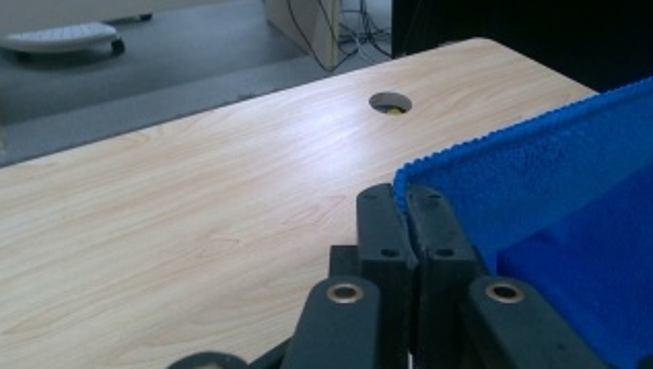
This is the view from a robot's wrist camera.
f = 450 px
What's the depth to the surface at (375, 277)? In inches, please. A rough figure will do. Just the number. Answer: 3
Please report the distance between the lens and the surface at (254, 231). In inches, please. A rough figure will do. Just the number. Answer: 14
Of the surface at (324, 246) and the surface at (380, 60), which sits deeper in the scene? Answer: surface at (380, 60)
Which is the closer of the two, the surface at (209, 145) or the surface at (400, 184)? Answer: surface at (400, 184)
